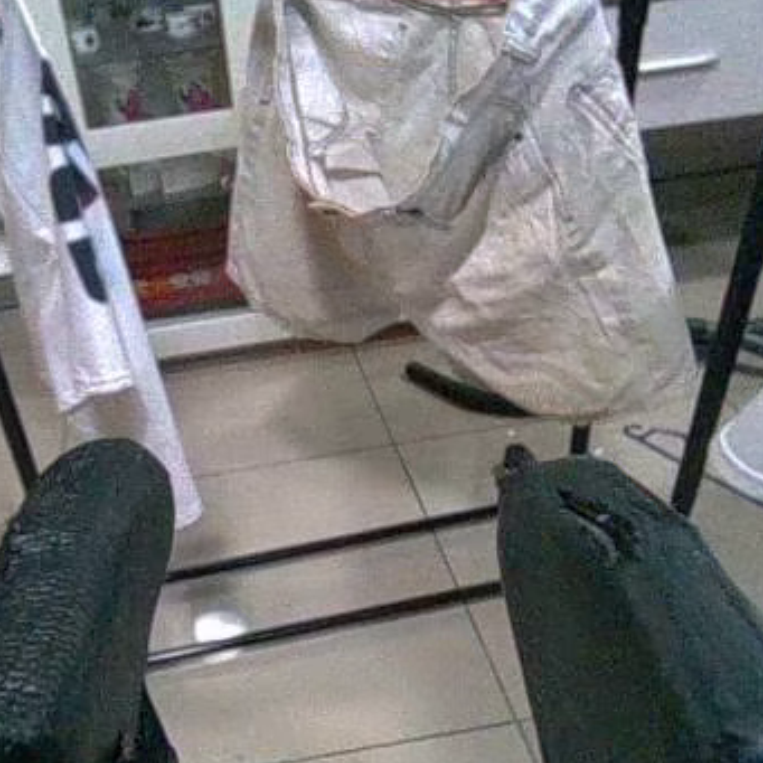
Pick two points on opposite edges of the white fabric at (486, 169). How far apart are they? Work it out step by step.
Physical span ≈ 41.9 cm
Edges: (237, 172), (644, 168)
Span in pixels = √((644 − 237)² + (172 − 168)²) = 407 px
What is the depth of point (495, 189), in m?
0.845
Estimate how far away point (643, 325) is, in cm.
86.2
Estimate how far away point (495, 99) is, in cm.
78.2
